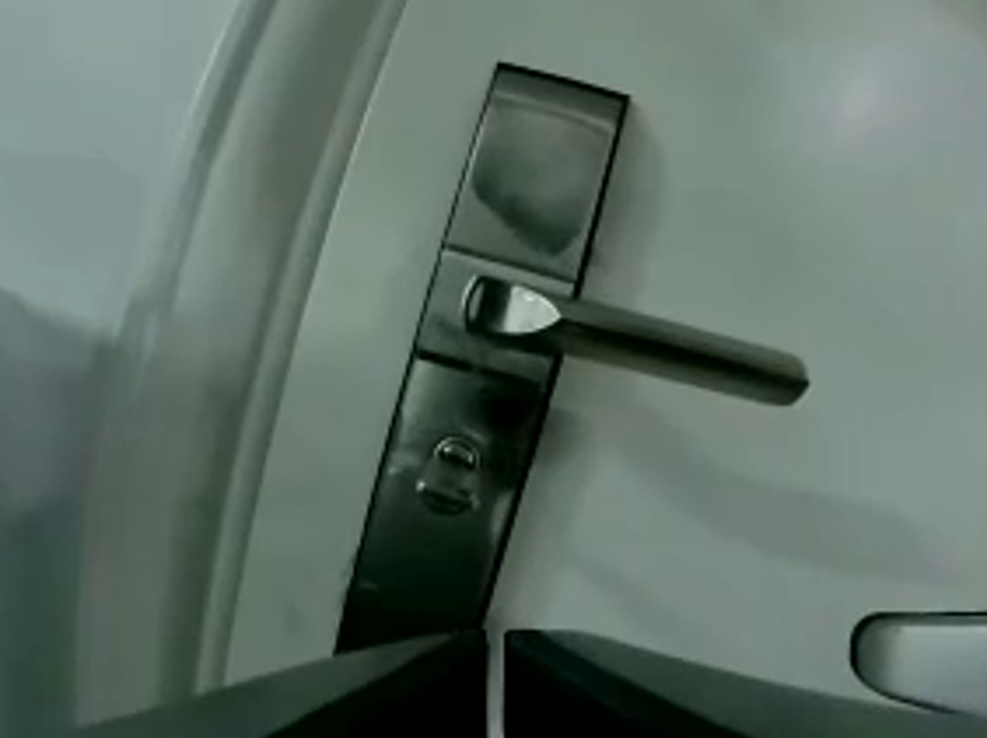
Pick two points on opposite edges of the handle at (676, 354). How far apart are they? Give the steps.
Actual span ~ 13.1 cm
Edge pixels: (463, 301), (806, 387)
Apparent span = sqrt((806 - 463)**2 + (387 - 301)**2) = 354 px
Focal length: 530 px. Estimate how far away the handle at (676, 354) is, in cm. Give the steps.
Depth = focal length * actual span / apparent span = 530 * 13.1 / 354 = 19.6 cm
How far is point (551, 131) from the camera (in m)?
0.24
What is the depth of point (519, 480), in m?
0.24
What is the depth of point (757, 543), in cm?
24.1
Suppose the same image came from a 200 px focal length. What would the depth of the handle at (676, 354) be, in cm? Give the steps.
Depth = focal length * actual span / apparent span = 200 * 13.1 / 354 = 7.4 cm
